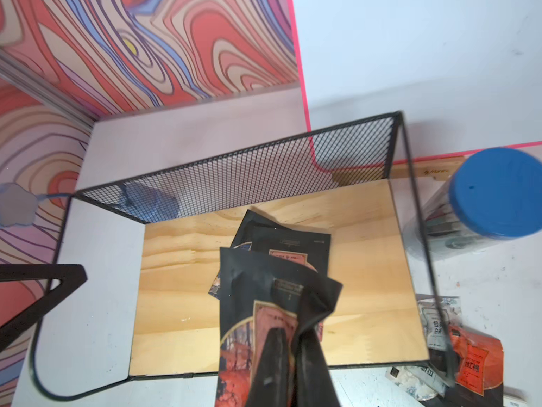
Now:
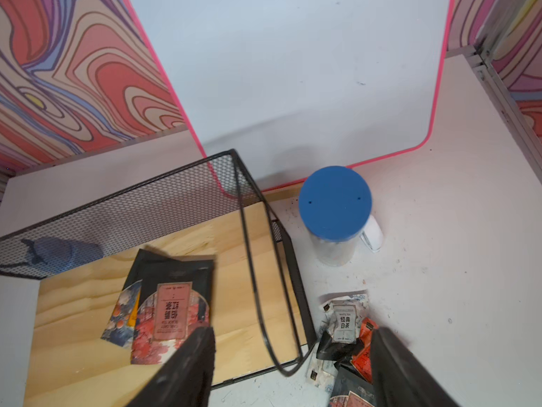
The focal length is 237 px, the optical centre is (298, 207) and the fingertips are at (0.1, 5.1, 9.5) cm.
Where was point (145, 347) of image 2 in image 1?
[256, 312]
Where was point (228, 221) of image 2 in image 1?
[345, 195]
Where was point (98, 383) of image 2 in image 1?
[205, 336]
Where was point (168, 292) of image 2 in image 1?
[281, 260]
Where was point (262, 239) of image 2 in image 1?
[388, 220]
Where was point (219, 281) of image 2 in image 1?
[335, 259]
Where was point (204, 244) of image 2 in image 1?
[317, 216]
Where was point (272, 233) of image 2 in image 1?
[396, 215]
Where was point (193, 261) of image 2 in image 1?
[307, 232]
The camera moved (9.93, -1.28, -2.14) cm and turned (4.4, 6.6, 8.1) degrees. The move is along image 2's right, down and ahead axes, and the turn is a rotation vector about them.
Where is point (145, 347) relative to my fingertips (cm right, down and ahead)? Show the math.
Same point in image 1: (256, 312)
Lens distortion: small
Corrected for the turn = (256, 312) rotated by (-4.4, -6.6, -8.1) degrees = (243, 345)
Disparity in x = 243 - 145 = 98 px
Pixels from centre = 243 - 298 = -55 px
Depth = (focal length × move right - pixels from centre × move ahead) / disparity = (237 × 9.93 - (-55) × (-2.14)) / 98 = (2353.41 - 117.7) / 98 = 2235.71 / 98 = 22.8 cm
Right of the camera ≈ -14.7 cm
Down from the camera ≈ 12.6 cm
Offset = (right, down, depth) - fingertips = (-14.7, 12.6, 22.8) - (0.1, 5.1, 9.5) = (-14.8, 7.5, 13.3) cm
Between the fingers? no
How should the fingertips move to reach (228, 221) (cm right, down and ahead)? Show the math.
Same point in image 1: (345, 195)
Lens distortion: small
Corrected for the turn = (345, 195) rotated by (-4.4, -6.6, -8.1) degrees = (316, 209)
Disparity in x = 316 - 228 = 88 px
Pixels from centre = 316 - 298 = 18 px
Depth = (focal length × move right - pixels from centre × move ahead) / disparity = (237 × 9.93 - 18 × (-2.14)) / 88 = (2353.41 - (-38.52)) / 88 = 2391.93 / 88 = 27.2 cm
Right of the camera ≈ -7.9 cm
Down from the camera ≈ 1.5 cm
Offset = (right, down, depth) - fingertips = (-7.9, 1.5, 27.2) - (0.1, 5.1, 9.5) = (-8.0, -3.6, 17.7) cm
Between the fingers? no
